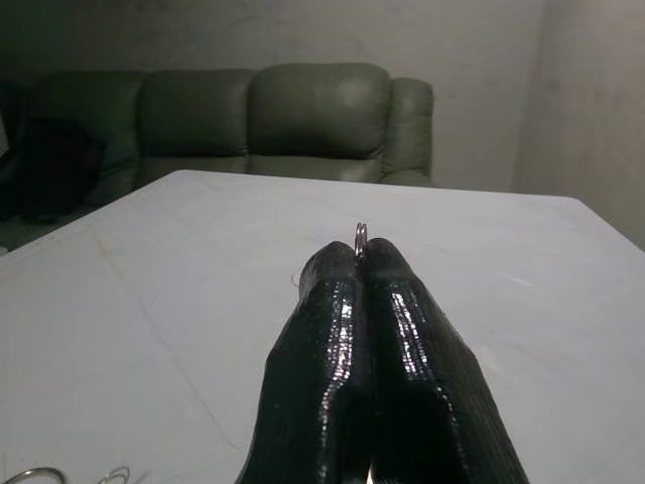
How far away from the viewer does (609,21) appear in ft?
2.974

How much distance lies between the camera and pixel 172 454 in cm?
23.1

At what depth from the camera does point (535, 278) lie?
41.6 cm

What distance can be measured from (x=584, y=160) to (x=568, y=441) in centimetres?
94.2

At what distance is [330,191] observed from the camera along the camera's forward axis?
84.0cm

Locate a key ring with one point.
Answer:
(361,237)

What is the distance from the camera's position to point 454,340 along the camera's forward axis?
0.065 m

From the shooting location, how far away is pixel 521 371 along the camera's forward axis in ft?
0.945

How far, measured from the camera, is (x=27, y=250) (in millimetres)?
490

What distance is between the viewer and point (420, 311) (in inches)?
2.66

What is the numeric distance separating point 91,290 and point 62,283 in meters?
0.039

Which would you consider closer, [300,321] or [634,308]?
[300,321]

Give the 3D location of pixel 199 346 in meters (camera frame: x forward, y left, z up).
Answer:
(0.319, 0.097, -0.085)

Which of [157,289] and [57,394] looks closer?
[57,394]

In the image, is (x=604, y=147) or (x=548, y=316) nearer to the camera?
(x=548, y=316)

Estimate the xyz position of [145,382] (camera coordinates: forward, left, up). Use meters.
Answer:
(0.284, 0.123, -0.101)

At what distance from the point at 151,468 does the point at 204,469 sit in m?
0.029

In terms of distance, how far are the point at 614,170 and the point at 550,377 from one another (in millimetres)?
764
